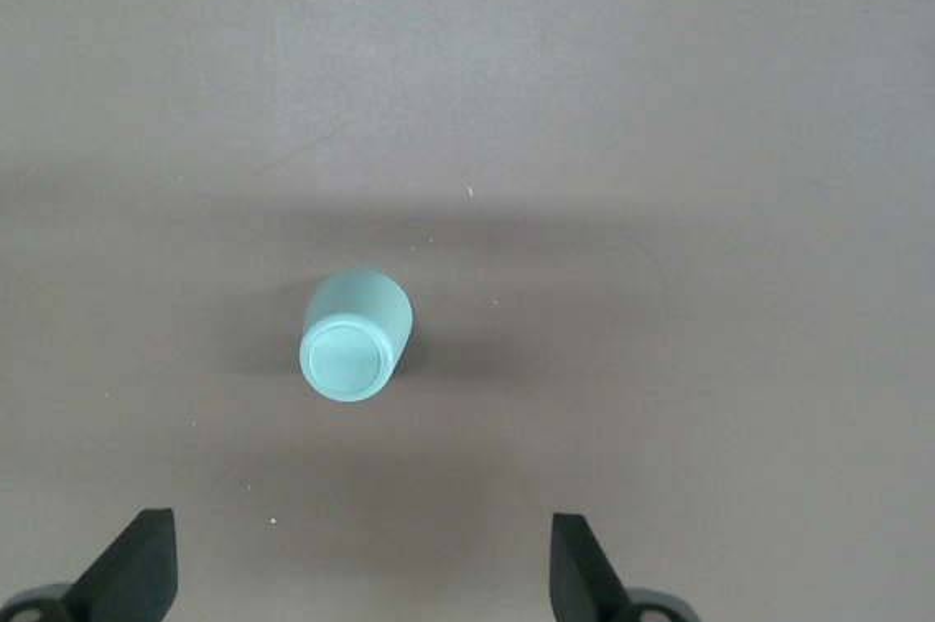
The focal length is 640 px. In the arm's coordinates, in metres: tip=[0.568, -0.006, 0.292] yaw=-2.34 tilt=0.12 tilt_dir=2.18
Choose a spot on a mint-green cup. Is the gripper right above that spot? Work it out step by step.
Mint-green cup: at (359, 315)
Where the gripper would land: (402, 285)
Error right in the image ≈ -0.023 m
Error up in the image ≈ -0.001 m
Image right, in the arm's axes = (cos(yaw), sin(yaw)) = (cos(-2.34), sin(-2.34)) = (-0.696, -0.718)
Image up, in the arm's axes = (-sin(yaw), cos(yaw)) = (0.718, -0.696)
Move = error right · image right + error up · image up = -0.023 · (-0.696, -0.718) + (-0.001) · (0.718, -0.696) = (0.015, 0.017) m
Goal = tip + move = (0.568, -0.006) + (0.015, 0.017) = (0.583, 0.011) m
Distance to move = √(0.015² + 0.017²) = 0.023 m
Lined up (within 0.02 m)? 0.023 ≥ 0.02, so no
